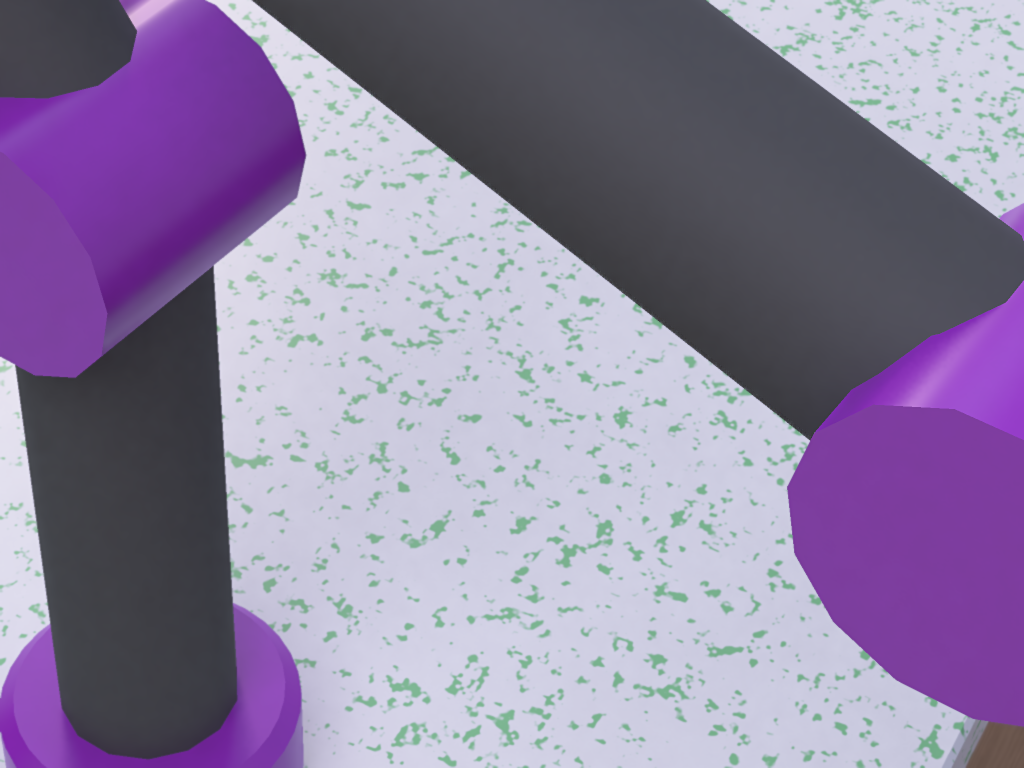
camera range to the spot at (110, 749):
58.1 centimeters
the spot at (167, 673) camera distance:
56.3 centimeters
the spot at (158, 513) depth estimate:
52.7 centimeters
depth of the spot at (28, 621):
65.8 centimeters
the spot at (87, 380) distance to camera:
49.7 centimeters
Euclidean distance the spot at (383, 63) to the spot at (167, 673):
23.2 centimeters
